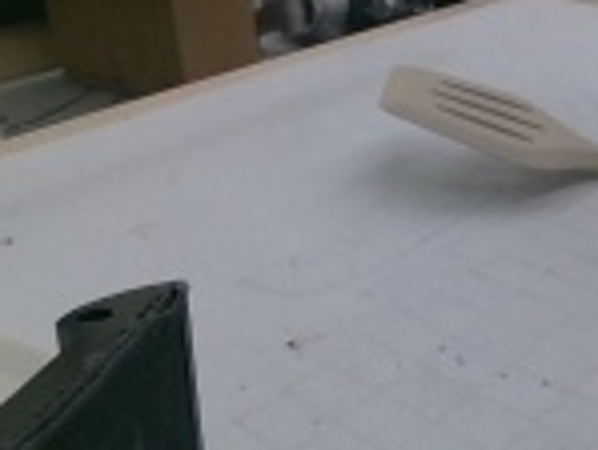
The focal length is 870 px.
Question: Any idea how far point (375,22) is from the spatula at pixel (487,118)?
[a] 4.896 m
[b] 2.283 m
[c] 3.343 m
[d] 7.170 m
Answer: b

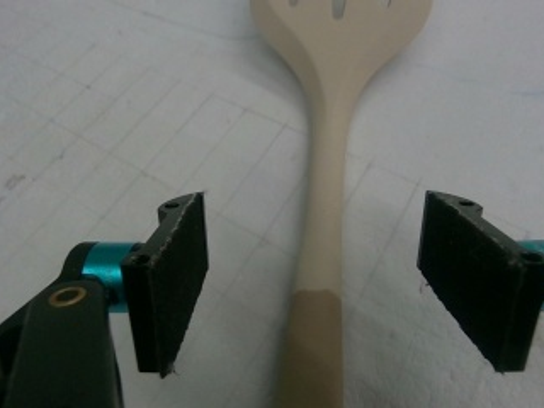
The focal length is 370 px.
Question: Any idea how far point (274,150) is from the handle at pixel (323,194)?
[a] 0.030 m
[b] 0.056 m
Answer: a

